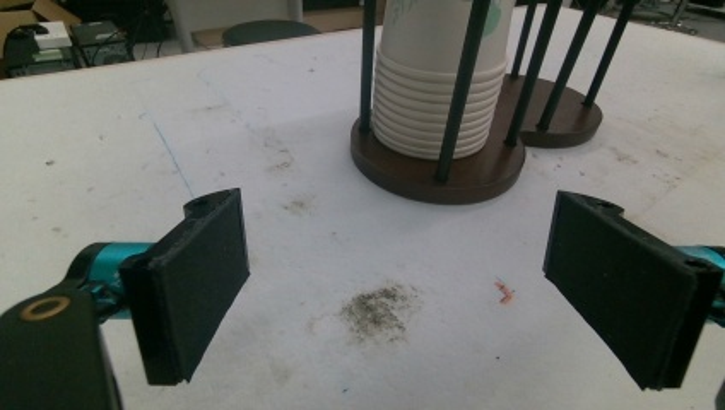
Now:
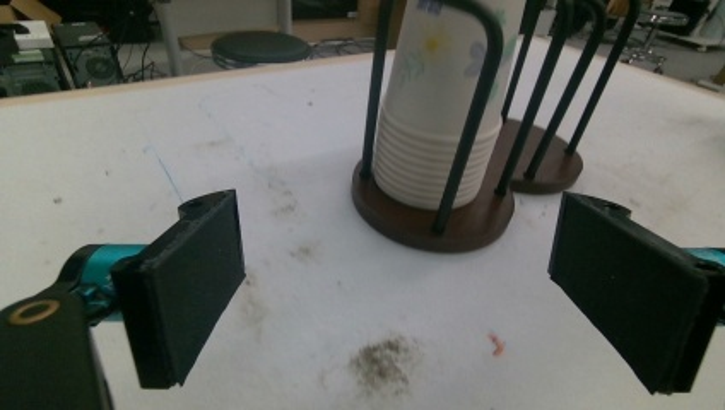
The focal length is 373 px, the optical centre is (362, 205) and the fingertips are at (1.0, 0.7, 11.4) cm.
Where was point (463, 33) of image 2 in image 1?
out of view
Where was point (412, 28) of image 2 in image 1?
out of view
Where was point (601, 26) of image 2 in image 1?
out of view
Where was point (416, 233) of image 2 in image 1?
[416, 183]
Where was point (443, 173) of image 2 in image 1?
[442, 116]
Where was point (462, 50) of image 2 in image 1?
out of view
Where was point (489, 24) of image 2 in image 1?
out of view
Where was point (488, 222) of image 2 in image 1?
[496, 172]
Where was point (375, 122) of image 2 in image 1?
[371, 71]
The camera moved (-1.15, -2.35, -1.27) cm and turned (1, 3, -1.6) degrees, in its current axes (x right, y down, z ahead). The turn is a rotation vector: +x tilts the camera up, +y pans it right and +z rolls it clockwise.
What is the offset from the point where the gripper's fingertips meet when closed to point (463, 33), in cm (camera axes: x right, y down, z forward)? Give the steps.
Match in image 1: out of view, so can't triangulate
Depth by eye ≈ 16.8 cm
Right of the camera = (x - centre x) × depth / focal length = (463 - 362) × 16.8 / 373 = 4.5 cm
Down from the camera = (y - centre y) × depth / focal length = (33 - 205) × 16.8 / 373 = -7.7 cm
Offset = (right, down, depth) - fingertips = (4.5, -7.7, 16.8) - (1.0, 0.7, 11.4) = (3.5, -8.4, 5.4) cm
If I closed now, would that point be between the fingertips? no
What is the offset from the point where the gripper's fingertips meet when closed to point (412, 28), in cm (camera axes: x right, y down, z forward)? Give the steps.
Match in image 1: out of view, so can't triangulate
Depth by eye ≈ 17.9 cm
Right of the camera = (x - centre x) × depth / focal length = (412 - 362) × 17.9 / 373 = 2.4 cm
Down from the camera = (y - centre y) × depth / focal length = (28 - 205) × 17.9 / 373 = -8.5 cm
Offset = (right, down, depth) - fingertips = (2.4, -8.5, 17.9) - (1.0, 0.7, 11.4) = (1.4, -9.2, 6.5) cm
If I closed now, would that point be between the fingertips? no
